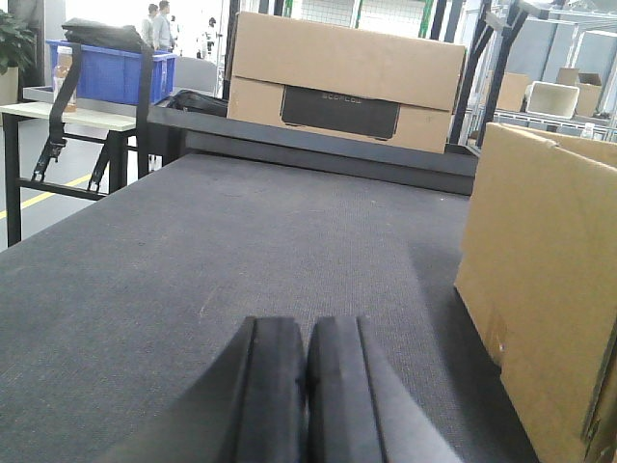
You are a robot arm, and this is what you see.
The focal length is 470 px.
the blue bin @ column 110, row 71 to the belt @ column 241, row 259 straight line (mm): 1185
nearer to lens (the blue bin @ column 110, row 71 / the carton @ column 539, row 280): carton
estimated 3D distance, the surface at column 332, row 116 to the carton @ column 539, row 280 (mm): 778
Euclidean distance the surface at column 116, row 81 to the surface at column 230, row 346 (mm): 1589
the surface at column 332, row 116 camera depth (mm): 1057
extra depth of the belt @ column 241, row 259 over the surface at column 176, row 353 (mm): 185
